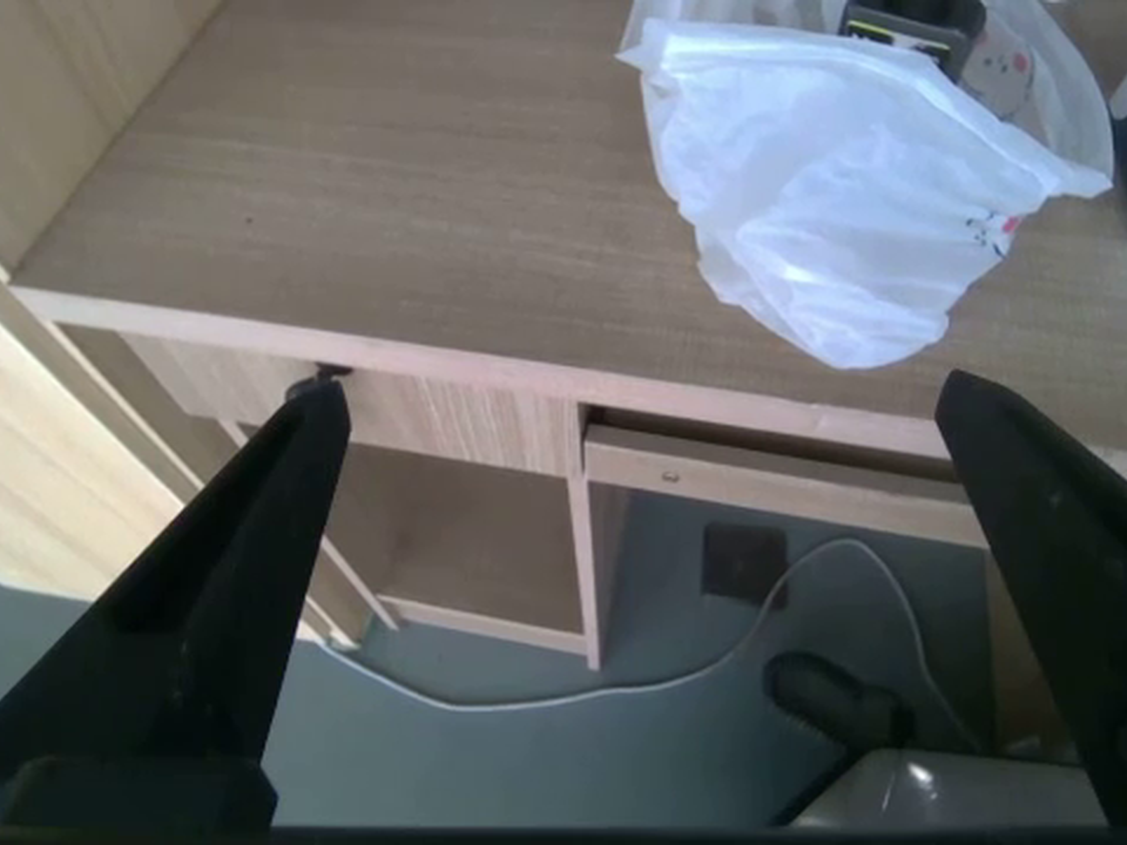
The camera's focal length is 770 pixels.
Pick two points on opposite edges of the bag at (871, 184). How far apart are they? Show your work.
True size ~ 20.0 cm
Edge pixels: (663, 184), (1109, 184)
Size in the image = 1109 - 663 = 446 px
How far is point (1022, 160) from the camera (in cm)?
31.7
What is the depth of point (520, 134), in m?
0.447
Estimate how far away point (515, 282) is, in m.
0.386
